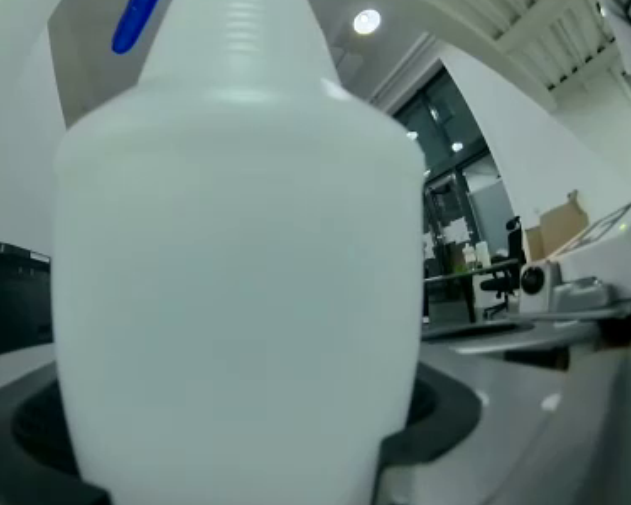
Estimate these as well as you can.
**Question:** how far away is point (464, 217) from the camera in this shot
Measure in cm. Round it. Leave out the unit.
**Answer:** 486

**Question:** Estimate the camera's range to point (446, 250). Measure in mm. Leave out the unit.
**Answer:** 5291

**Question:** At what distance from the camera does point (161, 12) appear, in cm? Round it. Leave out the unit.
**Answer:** 267

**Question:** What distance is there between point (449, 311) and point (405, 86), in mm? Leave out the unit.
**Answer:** 4597

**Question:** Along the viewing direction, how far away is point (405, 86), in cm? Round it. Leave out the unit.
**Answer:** 493

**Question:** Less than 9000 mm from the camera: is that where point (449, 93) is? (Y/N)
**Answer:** Y

